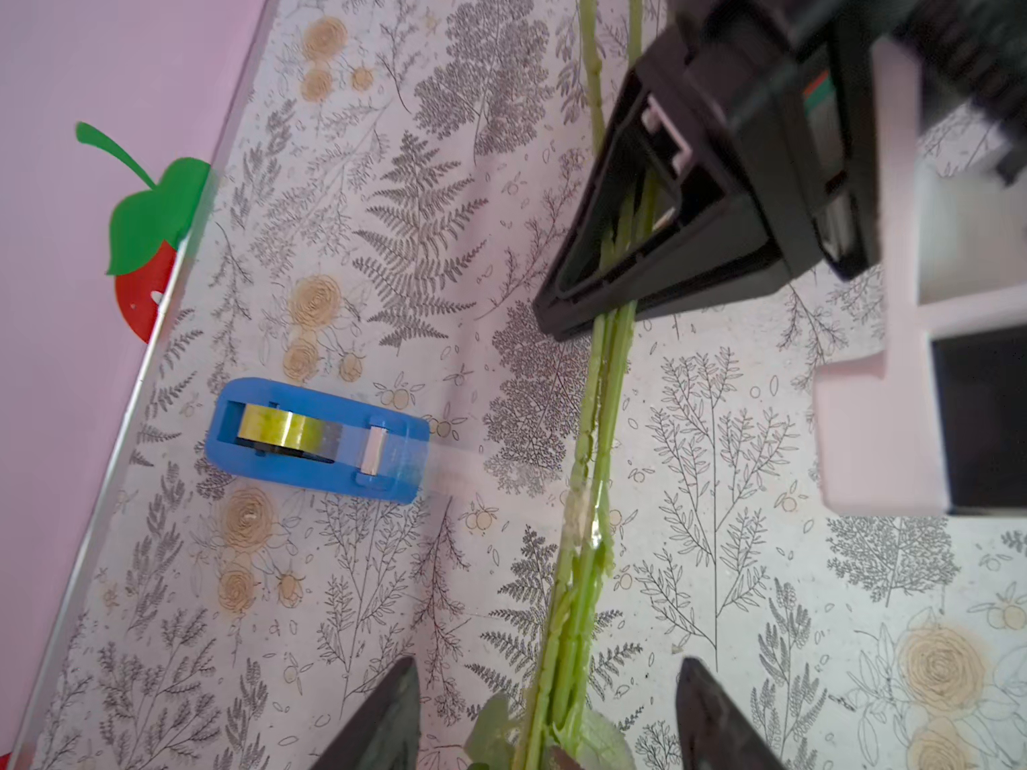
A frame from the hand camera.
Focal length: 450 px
(1) Which side should I shove the blue tape dispenser from, right or left, so it slides out of the frame across the closer side edge?
Solution: Right
(2) If the blue tape dispenser swapped spots with whatever lies at the centre of the frame, would the blue tape dispenser head right or left?
Solution: Right
